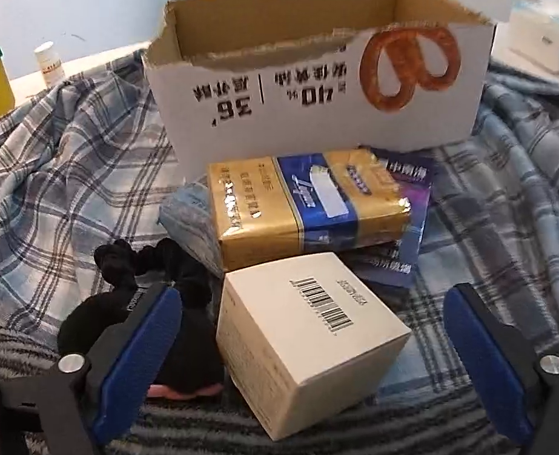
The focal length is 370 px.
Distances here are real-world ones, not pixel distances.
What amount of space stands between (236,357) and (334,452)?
0.050 meters

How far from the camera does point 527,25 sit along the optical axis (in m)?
0.324

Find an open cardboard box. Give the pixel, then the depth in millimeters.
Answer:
(312, 102), 203 millimeters

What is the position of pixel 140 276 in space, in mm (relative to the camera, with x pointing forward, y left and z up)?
(199, 78, -29)

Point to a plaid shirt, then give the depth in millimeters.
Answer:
(28, 187), 248 millimeters

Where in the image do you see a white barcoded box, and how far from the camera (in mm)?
[312,338], 112 mm

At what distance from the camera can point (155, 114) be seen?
1.025 feet

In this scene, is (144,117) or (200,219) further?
(144,117)

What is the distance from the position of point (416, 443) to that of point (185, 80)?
195 millimetres

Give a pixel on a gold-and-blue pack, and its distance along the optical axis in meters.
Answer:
(306, 205), 0.158 meters

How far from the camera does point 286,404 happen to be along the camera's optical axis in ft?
0.347

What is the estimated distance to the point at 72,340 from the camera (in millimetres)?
127

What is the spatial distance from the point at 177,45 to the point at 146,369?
0.258 m

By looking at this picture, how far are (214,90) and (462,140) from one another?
0.584ft

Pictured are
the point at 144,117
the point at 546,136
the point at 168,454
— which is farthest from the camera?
the point at 144,117

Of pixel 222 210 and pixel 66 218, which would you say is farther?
pixel 66 218

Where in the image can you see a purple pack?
(416, 211)

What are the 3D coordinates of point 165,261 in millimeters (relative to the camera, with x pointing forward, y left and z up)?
(195, 62, -19)

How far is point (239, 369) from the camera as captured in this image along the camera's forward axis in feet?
0.421

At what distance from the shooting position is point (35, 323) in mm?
184

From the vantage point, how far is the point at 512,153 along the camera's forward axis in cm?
21.2

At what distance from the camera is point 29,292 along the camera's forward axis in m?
0.201
